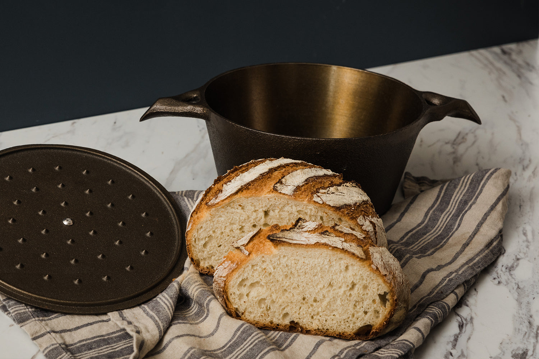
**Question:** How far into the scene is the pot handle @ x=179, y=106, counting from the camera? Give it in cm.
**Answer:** ~82.8 centimeters.

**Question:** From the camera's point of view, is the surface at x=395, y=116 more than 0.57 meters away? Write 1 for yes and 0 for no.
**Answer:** 1

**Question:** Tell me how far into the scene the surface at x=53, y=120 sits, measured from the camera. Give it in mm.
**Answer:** ~1075 millimeters.

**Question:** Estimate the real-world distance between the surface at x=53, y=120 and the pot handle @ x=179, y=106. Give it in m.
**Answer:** ~0.315 meters.

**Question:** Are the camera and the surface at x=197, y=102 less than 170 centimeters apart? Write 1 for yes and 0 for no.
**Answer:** 1

